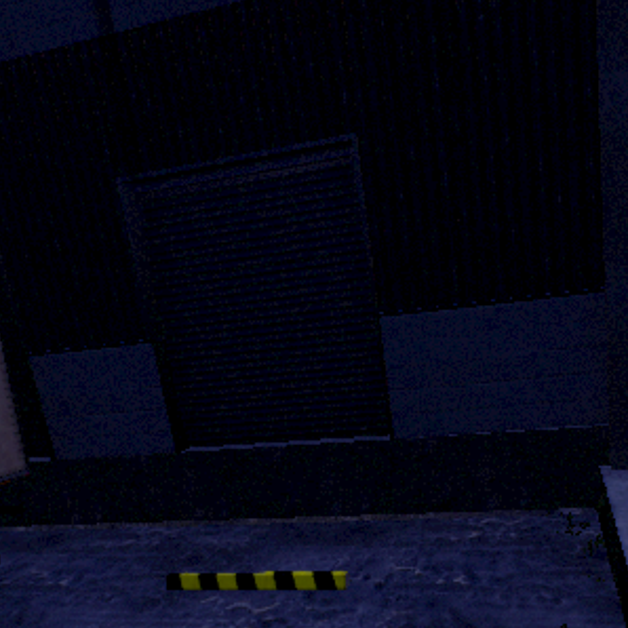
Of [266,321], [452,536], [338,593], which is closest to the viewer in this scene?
[338,593]

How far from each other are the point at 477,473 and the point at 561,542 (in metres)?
1.27

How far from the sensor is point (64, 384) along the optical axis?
9.49 m

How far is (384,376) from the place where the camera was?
805 cm

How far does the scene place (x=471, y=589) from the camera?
21.1ft

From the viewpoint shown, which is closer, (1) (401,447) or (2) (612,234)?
(2) (612,234)

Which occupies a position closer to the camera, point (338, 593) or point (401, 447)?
point (338, 593)

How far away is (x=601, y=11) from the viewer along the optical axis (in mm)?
6905

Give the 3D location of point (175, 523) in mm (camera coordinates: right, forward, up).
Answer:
(-2226, 10615, -3440)

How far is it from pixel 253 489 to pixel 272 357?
5.91 ft

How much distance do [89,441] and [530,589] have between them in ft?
20.6

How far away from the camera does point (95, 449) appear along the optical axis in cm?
947

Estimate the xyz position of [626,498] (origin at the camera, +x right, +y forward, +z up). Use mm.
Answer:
(3168, 6388, -1869)

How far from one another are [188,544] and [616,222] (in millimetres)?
6694

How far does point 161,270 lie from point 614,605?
661 cm

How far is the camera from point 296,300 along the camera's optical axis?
856 cm

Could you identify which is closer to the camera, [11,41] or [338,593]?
[338,593]

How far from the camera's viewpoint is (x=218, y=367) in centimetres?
899

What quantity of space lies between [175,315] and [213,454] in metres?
1.88

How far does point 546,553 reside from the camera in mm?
7096

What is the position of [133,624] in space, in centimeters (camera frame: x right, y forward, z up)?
(-189, 670, -328)

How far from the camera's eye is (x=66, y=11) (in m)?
8.81

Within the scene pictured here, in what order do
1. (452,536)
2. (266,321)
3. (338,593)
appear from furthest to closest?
(266,321) → (452,536) → (338,593)
